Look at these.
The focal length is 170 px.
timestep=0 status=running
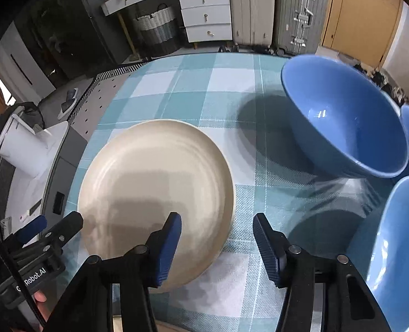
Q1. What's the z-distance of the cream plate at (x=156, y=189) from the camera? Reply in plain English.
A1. It's 0.187 meters away.

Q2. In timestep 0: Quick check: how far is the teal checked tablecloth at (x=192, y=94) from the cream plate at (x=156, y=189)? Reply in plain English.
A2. ~0.157 meters

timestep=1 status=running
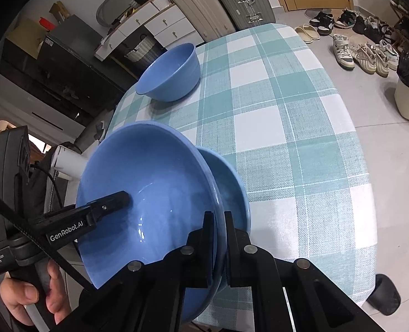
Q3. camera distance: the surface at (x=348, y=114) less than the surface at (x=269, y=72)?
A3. yes

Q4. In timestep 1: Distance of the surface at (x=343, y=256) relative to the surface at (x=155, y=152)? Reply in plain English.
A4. About 0.243 meters apart.

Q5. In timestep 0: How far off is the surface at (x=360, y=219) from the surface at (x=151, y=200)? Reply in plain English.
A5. Around 0.252 meters, point to point.

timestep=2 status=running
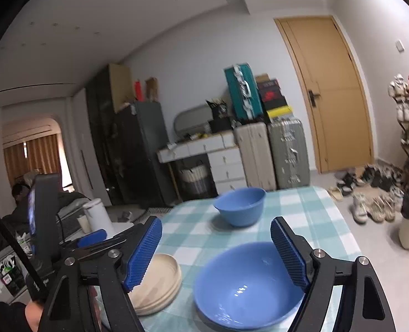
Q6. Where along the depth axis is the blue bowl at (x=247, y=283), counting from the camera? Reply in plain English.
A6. 0.248 meters, roughly.

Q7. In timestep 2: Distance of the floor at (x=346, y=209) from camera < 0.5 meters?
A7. no

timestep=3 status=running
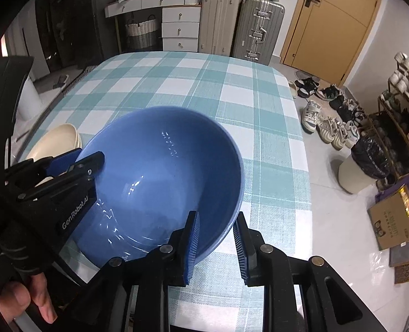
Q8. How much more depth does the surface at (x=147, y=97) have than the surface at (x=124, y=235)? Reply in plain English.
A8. It's 0.188 meters farther away.

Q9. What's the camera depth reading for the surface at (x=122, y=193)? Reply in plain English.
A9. Its depth is about 0.195 meters.

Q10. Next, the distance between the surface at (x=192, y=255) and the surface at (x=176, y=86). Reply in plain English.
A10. Around 0.396 meters, point to point.

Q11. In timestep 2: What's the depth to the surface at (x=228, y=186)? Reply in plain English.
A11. Looks like 1.785 meters.

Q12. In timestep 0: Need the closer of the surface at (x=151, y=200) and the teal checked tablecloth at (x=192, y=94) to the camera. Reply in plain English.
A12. The nearer one is the surface at (x=151, y=200).

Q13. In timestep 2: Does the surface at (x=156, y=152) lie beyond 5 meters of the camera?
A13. no

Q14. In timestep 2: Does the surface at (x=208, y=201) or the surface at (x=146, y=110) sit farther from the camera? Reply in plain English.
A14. The surface at (x=146, y=110), it's more distant.

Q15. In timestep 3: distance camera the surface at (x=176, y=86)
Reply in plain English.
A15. Close to 0.387 meters.

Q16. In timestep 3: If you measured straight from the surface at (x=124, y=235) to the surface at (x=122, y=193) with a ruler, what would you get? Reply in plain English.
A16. Just about 0.052 meters.

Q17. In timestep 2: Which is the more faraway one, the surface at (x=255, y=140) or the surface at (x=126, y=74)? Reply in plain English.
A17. The surface at (x=126, y=74) is farther.

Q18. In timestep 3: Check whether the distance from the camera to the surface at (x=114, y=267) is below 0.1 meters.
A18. yes

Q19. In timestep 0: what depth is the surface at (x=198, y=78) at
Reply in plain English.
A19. About 0.271 meters from the camera.

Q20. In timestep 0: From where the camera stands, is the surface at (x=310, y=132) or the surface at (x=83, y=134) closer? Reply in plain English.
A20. The closer one is the surface at (x=310, y=132).

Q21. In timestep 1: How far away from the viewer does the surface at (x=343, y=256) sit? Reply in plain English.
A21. It's about 0.126 meters away.

